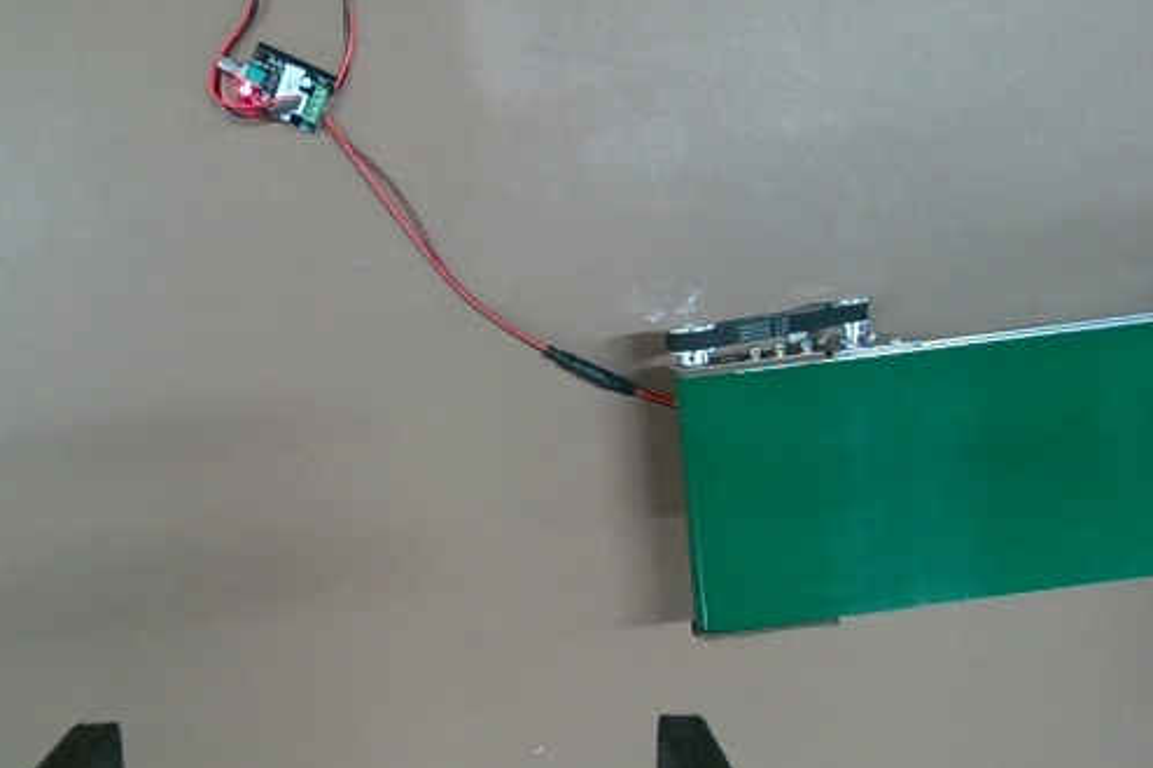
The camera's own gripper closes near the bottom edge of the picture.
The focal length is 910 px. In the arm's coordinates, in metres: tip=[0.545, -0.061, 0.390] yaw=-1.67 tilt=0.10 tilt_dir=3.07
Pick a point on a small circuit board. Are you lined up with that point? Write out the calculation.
Small circuit board: pixel (276, 87)
Spot straight below the gripper: (434, 377)
Offset right in the picture ≈ -0.085 m
Offset up in the picture ≈ 0.171 m
Picture right, in the arm's axes = (cos(yaw), sin(yaw)) = (cos(-1.67), sin(-1.67)) = (-0.099, -0.995)
Picture up, in the arm's axes = (-sin(yaw), cos(yaw)) = (0.995, -0.099)
Move = offset right * picture right + offset up * picture up = -0.085 * (-0.099, -0.995) + 0.171 * (0.995, -0.099) = (0.179, 0.068) m
New position = tip + move = (0.545, -0.061) + (0.179, 0.068) = (0.724, 0.007) m
Length of the move = sqrt(0.179^2 + 0.068^2) = 0.191 m
Lined up (within 0.02 m)? 0.191 >= 0.02, so no
